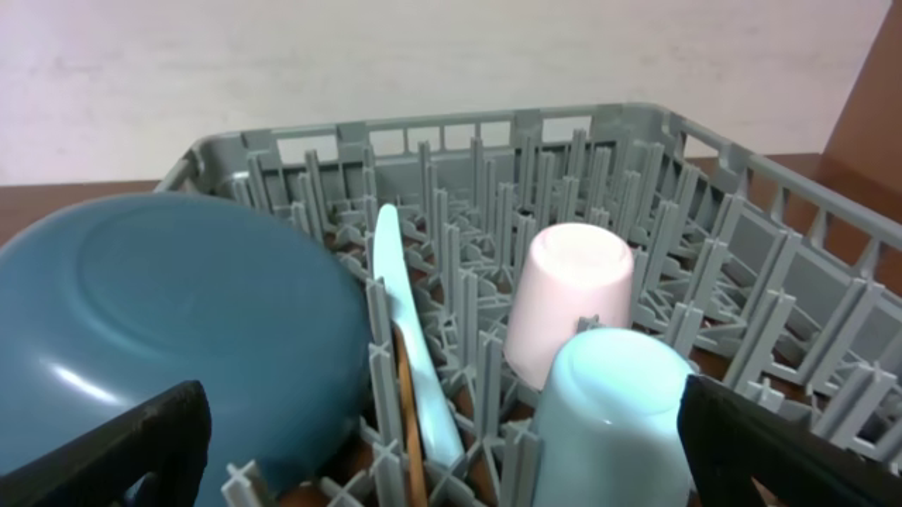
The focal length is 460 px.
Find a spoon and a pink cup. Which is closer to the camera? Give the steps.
Spoon: at (402, 324), depth ≈ 27.4 cm
Pink cup: at (567, 304), depth ≈ 24.3 cm
Comparison: 24.3 < 27.4
Closer: pink cup
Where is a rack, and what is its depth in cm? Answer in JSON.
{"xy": [465, 134], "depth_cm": 49.4}
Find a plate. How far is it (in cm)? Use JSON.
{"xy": [168, 331], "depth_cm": 19.1}
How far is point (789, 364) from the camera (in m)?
0.316
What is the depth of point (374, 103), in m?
0.567
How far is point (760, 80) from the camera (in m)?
0.584
